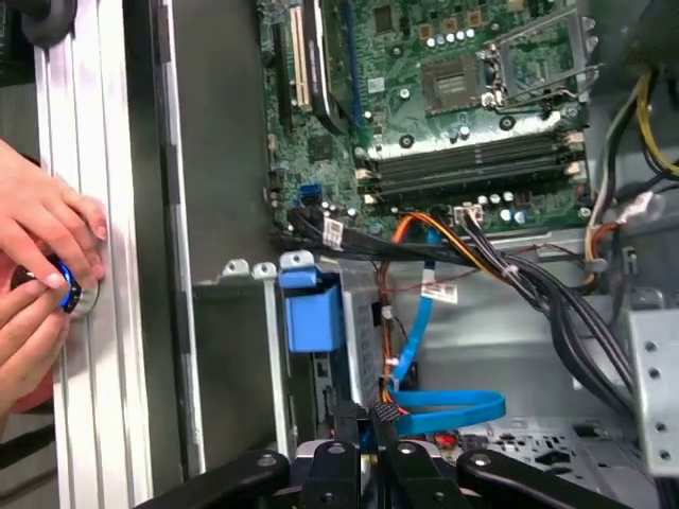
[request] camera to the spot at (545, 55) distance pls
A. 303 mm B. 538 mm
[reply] A
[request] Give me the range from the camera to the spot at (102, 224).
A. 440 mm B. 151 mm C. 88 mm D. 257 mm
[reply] A
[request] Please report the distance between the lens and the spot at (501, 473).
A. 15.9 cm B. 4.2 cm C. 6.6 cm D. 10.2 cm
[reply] D
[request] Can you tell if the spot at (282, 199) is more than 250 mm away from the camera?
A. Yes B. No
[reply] A
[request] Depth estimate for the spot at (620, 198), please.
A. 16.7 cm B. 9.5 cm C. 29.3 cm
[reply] C
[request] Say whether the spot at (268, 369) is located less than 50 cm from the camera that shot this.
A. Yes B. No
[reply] A
